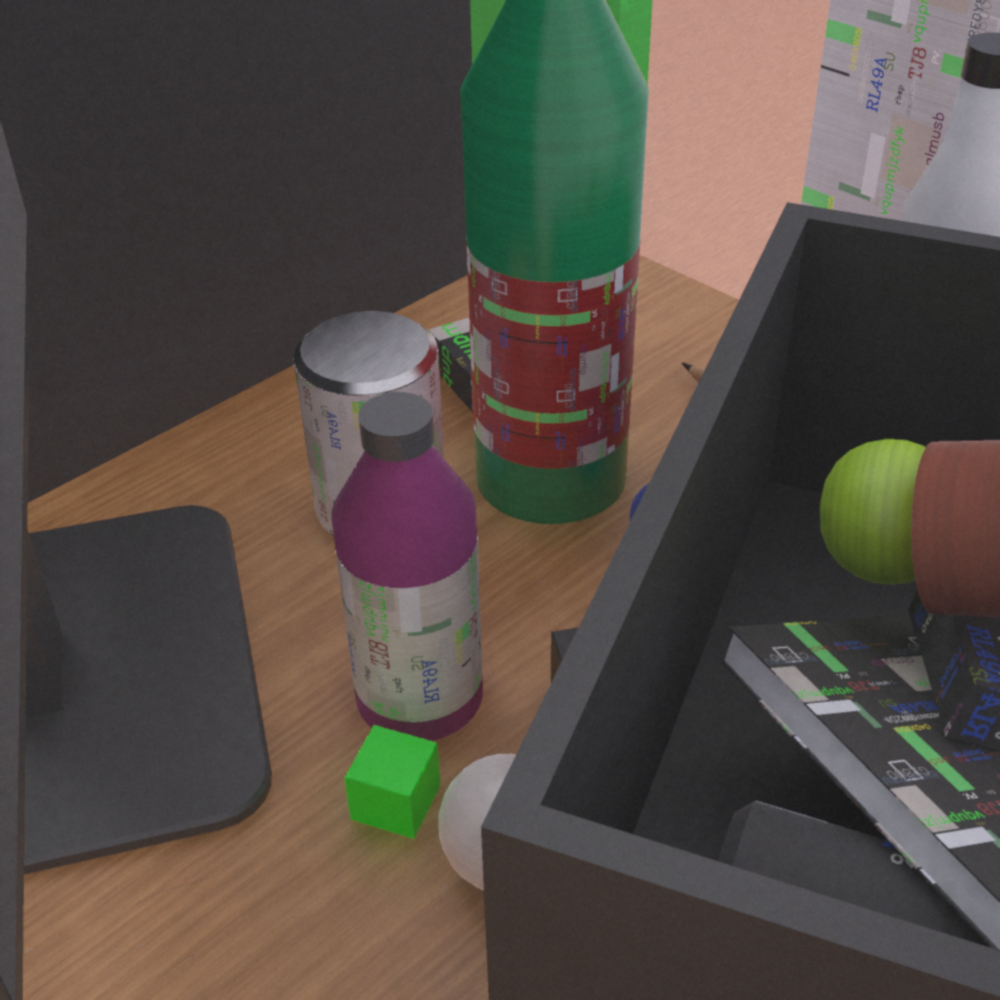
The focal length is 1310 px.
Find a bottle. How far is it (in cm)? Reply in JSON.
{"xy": [409, 575], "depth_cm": 54.3}
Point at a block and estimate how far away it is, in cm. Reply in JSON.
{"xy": [393, 781], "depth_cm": 55.8}
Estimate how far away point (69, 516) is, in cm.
74.1
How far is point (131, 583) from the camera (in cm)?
68.4
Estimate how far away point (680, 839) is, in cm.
56.6
